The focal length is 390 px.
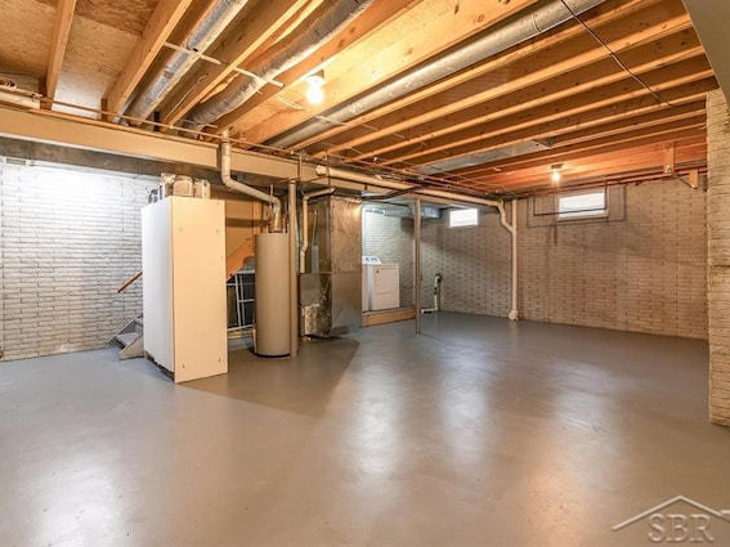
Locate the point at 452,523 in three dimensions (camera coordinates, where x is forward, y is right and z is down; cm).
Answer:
(176, 39, 113)

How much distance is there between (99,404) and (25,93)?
2.49 m

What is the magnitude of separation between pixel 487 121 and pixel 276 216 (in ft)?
8.74

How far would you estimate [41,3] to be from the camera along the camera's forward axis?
2.13 m

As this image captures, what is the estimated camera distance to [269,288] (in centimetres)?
472

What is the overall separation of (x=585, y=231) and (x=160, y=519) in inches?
295

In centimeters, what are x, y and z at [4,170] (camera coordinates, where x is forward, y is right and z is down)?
(447, -432, -123)

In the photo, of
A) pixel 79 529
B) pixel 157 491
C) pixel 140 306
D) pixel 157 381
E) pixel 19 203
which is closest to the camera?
pixel 79 529

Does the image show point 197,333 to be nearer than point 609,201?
Yes

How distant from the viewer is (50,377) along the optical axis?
12.7 feet

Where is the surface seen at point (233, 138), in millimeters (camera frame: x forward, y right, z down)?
(4219, -1458, -1495)

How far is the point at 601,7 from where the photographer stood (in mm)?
2138

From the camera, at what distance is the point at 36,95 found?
9.08 ft

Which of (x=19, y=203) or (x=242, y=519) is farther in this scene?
(x=19, y=203)

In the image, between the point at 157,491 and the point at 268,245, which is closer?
the point at 157,491

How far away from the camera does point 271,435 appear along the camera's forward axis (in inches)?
103

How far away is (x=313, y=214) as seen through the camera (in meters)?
5.95

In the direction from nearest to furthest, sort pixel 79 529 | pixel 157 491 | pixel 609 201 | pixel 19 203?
1. pixel 79 529
2. pixel 157 491
3. pixel 19 203
4. pixel 609 201

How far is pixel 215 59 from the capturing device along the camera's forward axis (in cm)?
244

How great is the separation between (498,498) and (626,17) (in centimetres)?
279

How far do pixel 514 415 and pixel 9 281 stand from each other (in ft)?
18.8

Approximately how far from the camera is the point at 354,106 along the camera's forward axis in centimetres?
324

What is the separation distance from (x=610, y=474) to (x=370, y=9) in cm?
292
